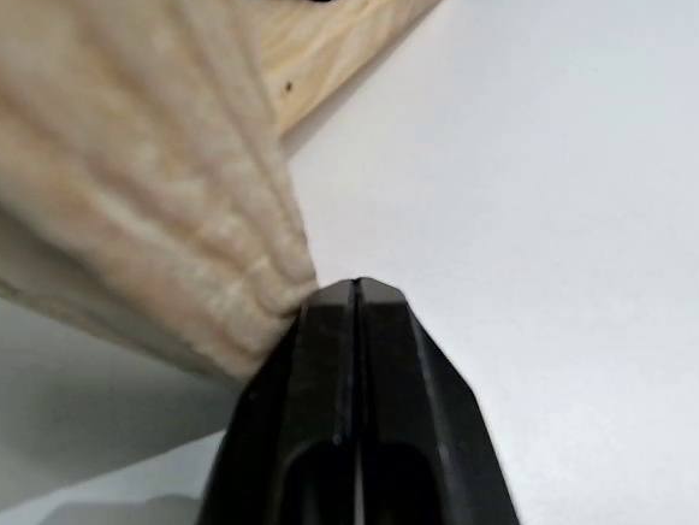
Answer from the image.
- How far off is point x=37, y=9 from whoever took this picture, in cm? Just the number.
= 3.9
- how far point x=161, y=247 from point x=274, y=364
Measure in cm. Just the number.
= 2.8
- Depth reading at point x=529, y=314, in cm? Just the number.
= 9.9
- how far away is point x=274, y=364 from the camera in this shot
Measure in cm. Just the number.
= 6.6
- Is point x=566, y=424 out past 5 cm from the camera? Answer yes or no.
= Yes.
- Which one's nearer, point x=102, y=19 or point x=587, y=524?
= point x=102, y=19
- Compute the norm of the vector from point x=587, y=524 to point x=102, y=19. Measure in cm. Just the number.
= 11.6
